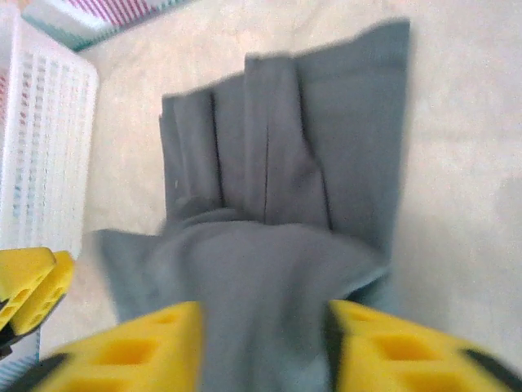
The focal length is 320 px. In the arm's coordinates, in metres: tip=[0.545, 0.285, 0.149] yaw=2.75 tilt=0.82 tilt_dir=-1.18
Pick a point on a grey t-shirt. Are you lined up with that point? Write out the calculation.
Grey t-shirt: pixel (326, 139)
Where the gripper would land if lowered straight down: (383, 269)
Offset right in the image ≈ -0.036 m
Offset up in the image ≈ 0.085 m
Image right, in the arm's axes = (cos(yaw), sin(yaw)) = (cos(2.75), sin(2.75)) = (-0.924, 0.382)
Image up, in the arm's axes = (-sin(yaw), cos(yaw)) = (-0.382, -0.924)
Move = offset right × image right + offset up × image up = -0.036 × (-0.924, 0.382) + 0.085 × (-0.382, -0.924) = (0.001, -0.092) m
New position = tip + move = (0.545, 0.285) + (0.001, -0.092) = (0.546, 0.193) m
Length of the move = √(0.001² + (-0.092)²) = 0.092 m
Lined up (within 0.02 m)? 0.092 ≥ 0.02, so no
